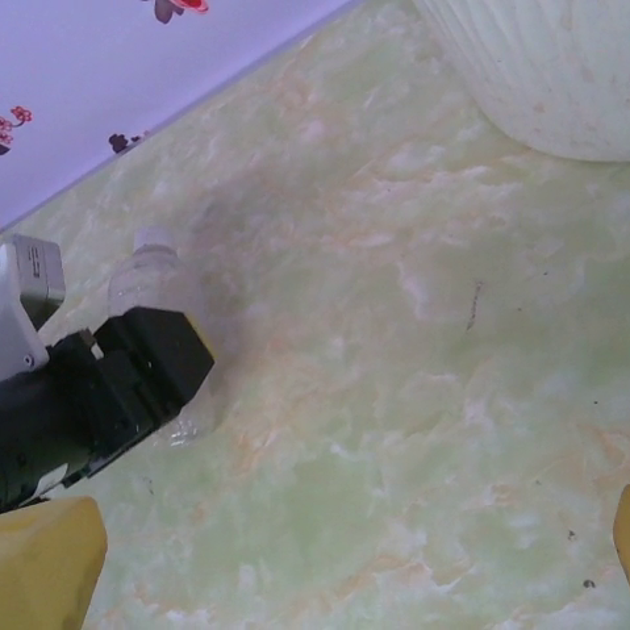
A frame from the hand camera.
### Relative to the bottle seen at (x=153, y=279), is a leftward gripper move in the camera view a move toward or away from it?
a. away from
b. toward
b. toward

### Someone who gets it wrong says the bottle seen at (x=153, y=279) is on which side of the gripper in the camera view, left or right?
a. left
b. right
b. right

